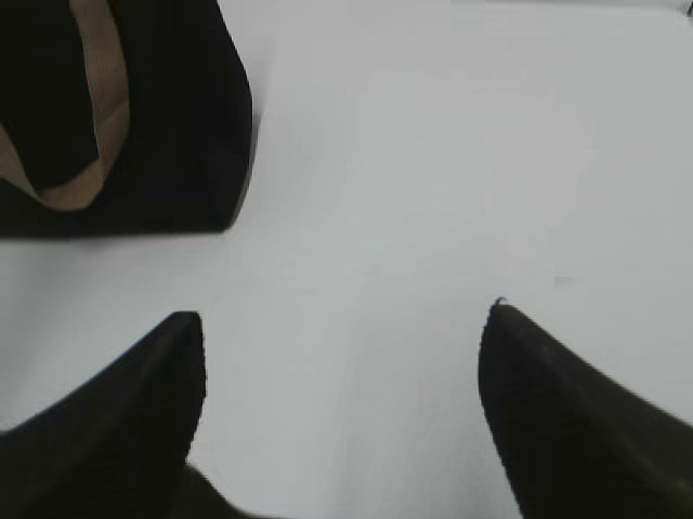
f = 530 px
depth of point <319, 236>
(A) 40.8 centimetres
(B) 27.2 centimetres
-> A
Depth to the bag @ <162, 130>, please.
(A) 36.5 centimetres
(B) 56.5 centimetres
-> A
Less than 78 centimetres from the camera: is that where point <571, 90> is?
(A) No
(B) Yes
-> B
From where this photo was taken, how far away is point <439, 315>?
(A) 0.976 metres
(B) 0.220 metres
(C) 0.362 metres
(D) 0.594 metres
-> C
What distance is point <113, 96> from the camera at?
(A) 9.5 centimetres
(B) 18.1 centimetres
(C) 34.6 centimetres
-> C
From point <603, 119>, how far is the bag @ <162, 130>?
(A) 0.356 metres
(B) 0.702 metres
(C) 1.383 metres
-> A
